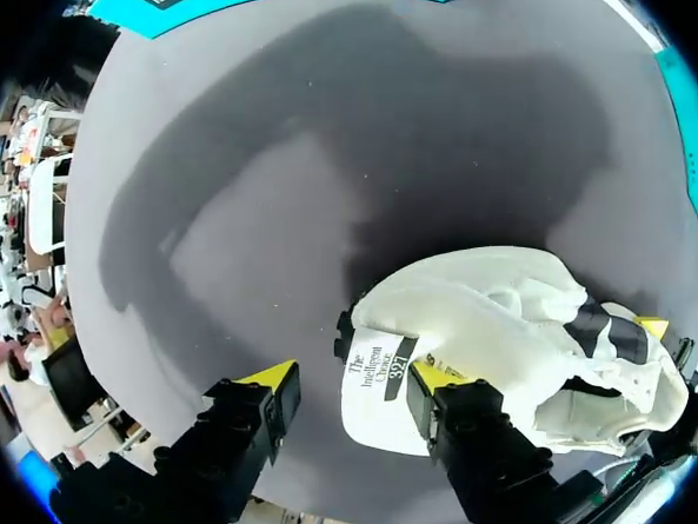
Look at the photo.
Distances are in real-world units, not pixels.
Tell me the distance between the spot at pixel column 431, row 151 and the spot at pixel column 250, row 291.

153 mm

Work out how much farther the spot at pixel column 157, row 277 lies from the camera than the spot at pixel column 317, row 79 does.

51 mm

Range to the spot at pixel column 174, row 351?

198 mm

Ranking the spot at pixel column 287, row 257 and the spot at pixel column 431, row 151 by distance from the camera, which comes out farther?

the spot at pixel column 287, row 257

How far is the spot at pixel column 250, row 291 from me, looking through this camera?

168 mm

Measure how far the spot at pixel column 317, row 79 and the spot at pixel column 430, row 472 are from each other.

362 mm

